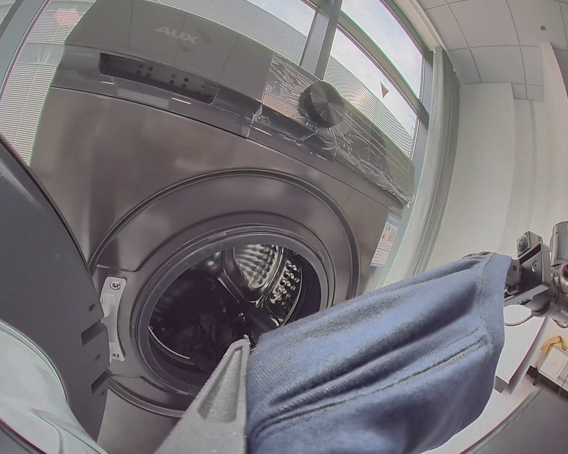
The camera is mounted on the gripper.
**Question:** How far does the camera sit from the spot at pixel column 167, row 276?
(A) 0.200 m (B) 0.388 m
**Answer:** A

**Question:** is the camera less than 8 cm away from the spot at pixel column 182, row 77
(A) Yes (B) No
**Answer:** B

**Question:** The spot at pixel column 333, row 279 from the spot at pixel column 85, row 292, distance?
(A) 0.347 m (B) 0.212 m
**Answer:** A

